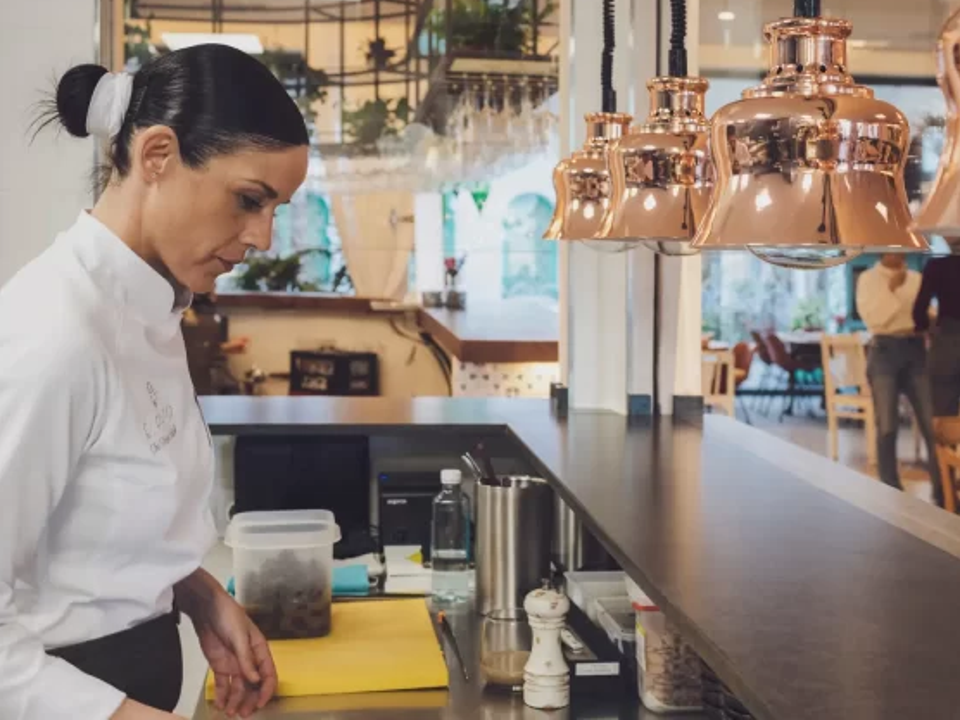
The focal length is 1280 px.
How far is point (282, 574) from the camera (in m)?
2.248
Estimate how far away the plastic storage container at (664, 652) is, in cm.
183.1
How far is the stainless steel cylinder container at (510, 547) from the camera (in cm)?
240.4
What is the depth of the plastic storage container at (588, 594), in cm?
226.4
